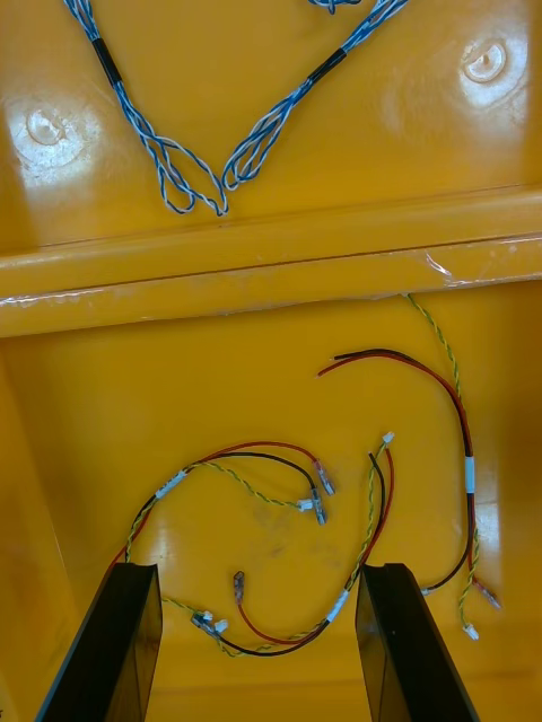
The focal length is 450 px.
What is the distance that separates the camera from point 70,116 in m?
0.212

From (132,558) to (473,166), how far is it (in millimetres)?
292

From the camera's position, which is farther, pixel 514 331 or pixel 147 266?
pixel 514 331

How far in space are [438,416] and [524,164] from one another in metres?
0.133

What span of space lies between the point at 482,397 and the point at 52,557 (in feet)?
0.904

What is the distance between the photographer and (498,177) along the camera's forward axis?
213 mm

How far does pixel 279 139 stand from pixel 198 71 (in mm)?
48

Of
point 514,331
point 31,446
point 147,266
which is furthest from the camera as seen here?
point 31,446

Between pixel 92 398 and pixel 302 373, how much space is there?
0.389 feet

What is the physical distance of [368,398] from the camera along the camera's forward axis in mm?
244

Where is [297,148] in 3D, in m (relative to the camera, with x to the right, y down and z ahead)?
(0.017, -0.101, 0.212)

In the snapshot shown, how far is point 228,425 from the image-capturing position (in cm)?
25.1

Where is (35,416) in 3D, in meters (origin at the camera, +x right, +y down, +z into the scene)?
(-0.130, 0.033, 0.256)

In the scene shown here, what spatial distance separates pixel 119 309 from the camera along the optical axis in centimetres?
17.1

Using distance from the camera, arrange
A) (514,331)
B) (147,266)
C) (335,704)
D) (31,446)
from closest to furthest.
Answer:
(147,266)
(514,331)
(31,446)
(335,704)

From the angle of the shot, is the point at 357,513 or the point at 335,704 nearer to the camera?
the point at 357,513

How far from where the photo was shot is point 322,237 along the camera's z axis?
0.529 feet

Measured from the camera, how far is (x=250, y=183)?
0.712ft

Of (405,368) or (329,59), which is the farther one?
(405,368)

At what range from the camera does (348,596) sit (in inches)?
10.92

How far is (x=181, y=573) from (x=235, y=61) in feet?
0.937

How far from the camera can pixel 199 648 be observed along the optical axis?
0.296 meters

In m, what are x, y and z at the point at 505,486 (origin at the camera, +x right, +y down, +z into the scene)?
(0.141, 0.073, 0.256)
